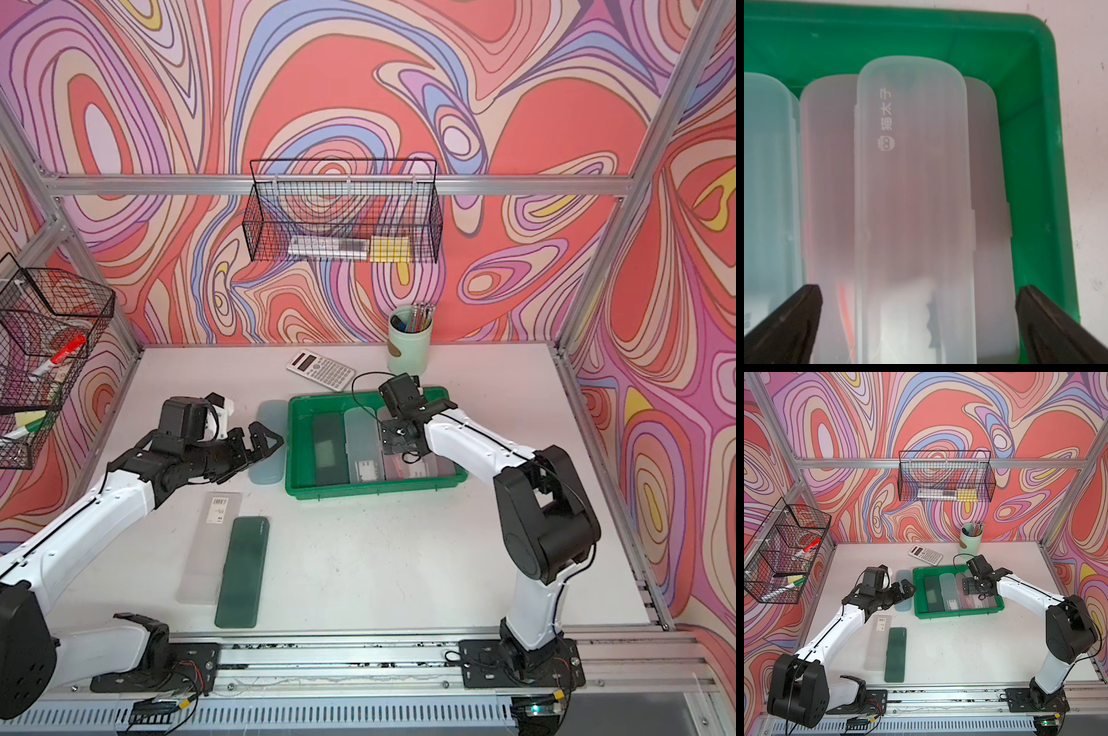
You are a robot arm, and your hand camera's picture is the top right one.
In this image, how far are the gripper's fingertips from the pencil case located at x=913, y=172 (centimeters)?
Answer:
About 7.2cm
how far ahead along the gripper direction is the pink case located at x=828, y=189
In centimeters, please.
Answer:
About 6.6cm
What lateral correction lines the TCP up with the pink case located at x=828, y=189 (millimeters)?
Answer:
71mm left
